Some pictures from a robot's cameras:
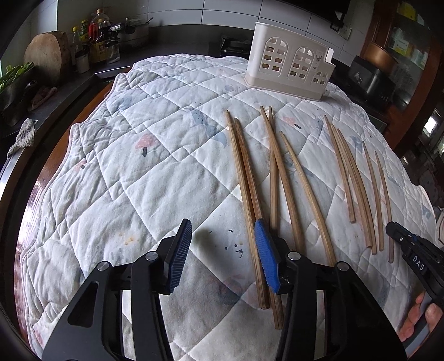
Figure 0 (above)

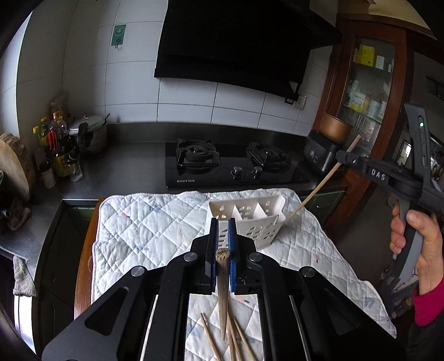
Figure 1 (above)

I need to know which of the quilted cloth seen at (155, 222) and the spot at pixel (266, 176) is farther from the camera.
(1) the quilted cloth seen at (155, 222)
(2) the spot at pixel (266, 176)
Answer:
(2) the spot at pixel (266, 176)
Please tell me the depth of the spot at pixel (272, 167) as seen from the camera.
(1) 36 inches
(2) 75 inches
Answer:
(1) 36 inches
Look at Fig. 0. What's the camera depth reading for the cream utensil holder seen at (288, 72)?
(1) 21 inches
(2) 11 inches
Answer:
(2) 11 inches
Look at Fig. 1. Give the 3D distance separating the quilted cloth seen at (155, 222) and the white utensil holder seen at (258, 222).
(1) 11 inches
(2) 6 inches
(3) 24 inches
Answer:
(1) 11 inches
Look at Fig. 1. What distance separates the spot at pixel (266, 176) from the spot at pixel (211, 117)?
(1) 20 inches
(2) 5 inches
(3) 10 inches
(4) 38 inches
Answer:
(1) 20 inches
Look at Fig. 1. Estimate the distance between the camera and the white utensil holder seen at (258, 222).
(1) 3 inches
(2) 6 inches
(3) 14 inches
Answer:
(3) 14 inches
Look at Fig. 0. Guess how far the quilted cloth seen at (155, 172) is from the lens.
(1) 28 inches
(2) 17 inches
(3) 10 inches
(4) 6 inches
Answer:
(4) 6 inches
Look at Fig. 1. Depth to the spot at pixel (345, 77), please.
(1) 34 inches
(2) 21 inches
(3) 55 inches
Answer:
(1) 34 inches
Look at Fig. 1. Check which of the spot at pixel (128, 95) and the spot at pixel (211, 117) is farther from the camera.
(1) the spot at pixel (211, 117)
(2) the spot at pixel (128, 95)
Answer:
(1) the spot at pixel (211, 117)
